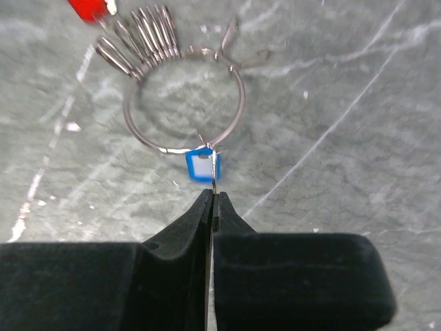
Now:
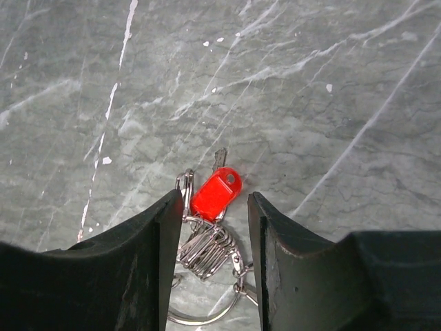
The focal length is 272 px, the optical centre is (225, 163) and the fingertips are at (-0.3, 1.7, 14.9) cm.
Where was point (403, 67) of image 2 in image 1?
[358, 90]
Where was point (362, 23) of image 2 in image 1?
[335, 48]
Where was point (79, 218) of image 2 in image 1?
[26, 189]
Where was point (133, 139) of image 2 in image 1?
[110, 108]
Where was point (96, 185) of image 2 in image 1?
[55, 153]
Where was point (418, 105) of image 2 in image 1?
[364, 121]
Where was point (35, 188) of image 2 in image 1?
out of view
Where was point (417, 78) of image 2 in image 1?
[366, 101]
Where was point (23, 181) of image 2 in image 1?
out of view
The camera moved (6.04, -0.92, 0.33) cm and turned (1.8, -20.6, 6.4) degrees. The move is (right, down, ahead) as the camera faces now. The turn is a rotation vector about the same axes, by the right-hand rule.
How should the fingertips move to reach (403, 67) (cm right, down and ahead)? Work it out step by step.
In image 1: (358, 90)
Lens distortion: small
With the camera's turn undone = (358, 90) rotated by (-1.8, 20.6, -6.4) degrees = (497, 54)
Parallax in x = 497 - 403 = 94 px
Pixels from centre = 497 - 225 = 272 px
Depth = (focal length × move right - pixels from centre × move ahead) / parallax = (272 × 6.04 - 272 × 0.33) / 94 = (1642.88 - 89.76) / 94 = 1553.12 / 94 = 16.5 cm
Right of the camera = (x - centre x) × depth / focal length = (403 - 225) × 16.5 / 272 = 10.8 cm
Down from the camera = (y - centre y) × depth / focal length = (67 - 163) × 16.5 / 272 = -5.8 cm
From the fingertips = (right, down, depth) - fingertips = (10.8, -5.8, 16.5) - (-0.3, 1.7, 14.9) = (11.1, -7.5, 1.6) cm
Would closing now pinch that exact spot? no
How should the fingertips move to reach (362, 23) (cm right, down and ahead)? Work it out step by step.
In image 1: (335, 48)
Lens distortion: small
With the camera's turn undone = (335, 48) rotated by (-1.8, 20.6, -6.4) degrees = (453, 11)
Parallax in x = 453 - 362 = 91 px
Pixels from centre = 453 - 225 = 228 px
Depth = (focal length × move right - pixels from centre × move ahead) / parallax = (272 × 6.04 - 228 × 0.33) / 91 = (1642.88 - 75.24) / 91 = 1567.64 / 91 = 17.2 cm
Right of the camera = (x - centre x) × depth / focal length = (362 - 225) × 17.2 / 272 = 8.7 cm
Down from the camera = (y - centre y) × depth / focal length = (23 - 163) × 17.2 / 272 = -8.9 cm
From the fingertips = (right, down, depth) - fingertips = (8.7, -8.9, 17.2) - (-0.3, 1.7, 14.9) = (9.0, -10.6, 2.3) cm
Would closing now pinch that exact spot? no
